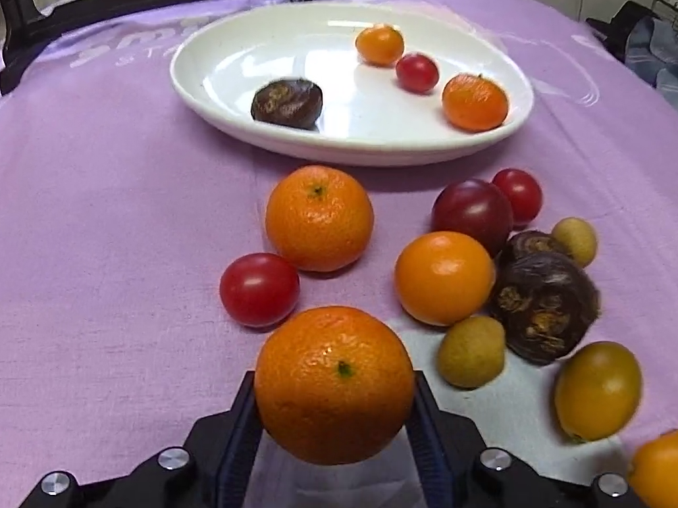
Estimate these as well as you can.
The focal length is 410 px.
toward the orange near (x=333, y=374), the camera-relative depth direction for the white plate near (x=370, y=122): closer
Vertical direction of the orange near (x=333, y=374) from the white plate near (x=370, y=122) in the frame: down
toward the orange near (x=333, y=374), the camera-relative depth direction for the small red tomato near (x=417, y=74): closer
